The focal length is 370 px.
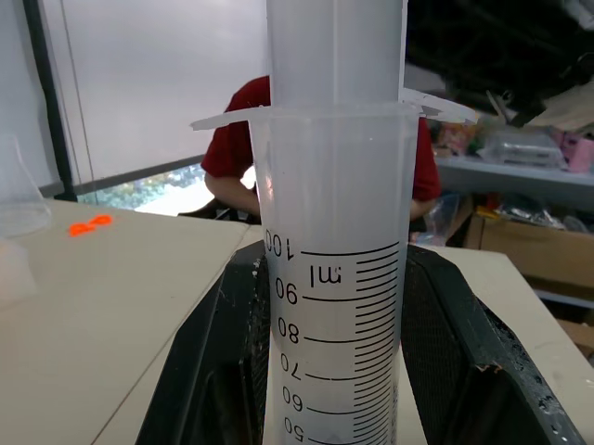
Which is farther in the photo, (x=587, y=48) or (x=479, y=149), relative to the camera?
(x=479, y=149)

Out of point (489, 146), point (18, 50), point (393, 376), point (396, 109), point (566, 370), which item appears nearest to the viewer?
point (396, 109)

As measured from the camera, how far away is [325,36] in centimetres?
6.8

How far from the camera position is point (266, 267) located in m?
0.09

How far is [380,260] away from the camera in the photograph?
77 millimetres

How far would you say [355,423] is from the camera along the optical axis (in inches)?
3.45

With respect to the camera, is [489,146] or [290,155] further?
[489,146]

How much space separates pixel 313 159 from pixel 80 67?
94.7 centimetres

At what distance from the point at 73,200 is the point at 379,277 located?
0.93 m

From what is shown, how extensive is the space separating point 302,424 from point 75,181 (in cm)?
90.8

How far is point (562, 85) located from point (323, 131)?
92 mm

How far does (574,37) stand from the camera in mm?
99

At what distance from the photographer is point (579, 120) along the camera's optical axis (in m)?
0.14

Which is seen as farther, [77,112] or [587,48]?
[77,112]

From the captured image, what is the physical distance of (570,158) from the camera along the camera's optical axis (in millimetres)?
1231

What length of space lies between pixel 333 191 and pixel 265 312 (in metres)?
0.03

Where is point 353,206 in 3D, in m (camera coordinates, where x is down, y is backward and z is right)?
(-0.004, -0.072, 0.011)

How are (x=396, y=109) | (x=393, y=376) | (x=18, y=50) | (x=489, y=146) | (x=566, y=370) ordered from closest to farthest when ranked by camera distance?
(x=396, y=109), (x=393, y=376), (x=566, y=370), (x=18, y=50), (x=489, y=146)

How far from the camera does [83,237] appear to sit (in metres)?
0.52

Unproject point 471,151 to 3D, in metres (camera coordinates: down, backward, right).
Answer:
(-0.263, -1.289, 0.622)

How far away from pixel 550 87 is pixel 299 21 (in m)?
0.09

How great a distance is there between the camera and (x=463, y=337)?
0.06m

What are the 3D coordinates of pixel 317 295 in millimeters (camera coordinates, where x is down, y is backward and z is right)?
(15, -77, 4)
